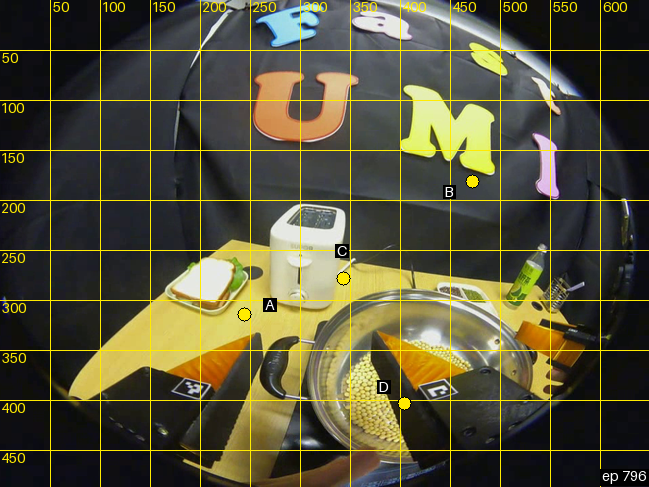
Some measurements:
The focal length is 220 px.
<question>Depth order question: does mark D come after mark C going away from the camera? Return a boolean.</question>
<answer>False</answer>
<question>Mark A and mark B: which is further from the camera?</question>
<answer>Mark B</answer>
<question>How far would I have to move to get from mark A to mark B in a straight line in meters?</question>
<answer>Approx. 0.724 metres</answer>
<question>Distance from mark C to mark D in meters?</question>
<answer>Approx. 0.419 metres</answer>
